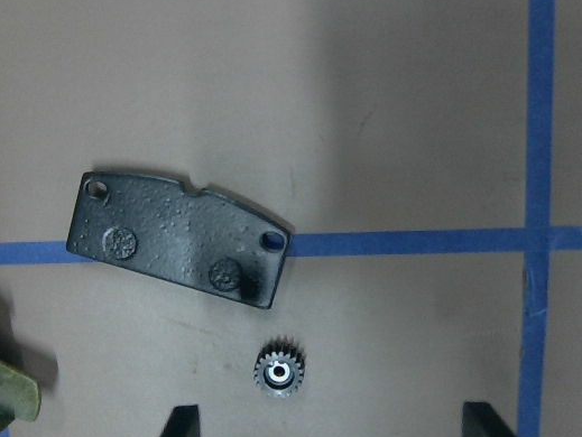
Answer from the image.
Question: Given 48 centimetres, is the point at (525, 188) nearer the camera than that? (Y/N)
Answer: Y

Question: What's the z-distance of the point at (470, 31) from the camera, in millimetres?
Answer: 208 millimetres

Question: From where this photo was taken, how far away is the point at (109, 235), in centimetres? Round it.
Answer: 22 centimetres

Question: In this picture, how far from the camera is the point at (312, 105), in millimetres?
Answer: 214 millimetres

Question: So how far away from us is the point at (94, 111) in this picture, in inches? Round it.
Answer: 9 inches

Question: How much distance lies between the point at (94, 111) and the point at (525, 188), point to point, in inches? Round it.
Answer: 7 inches

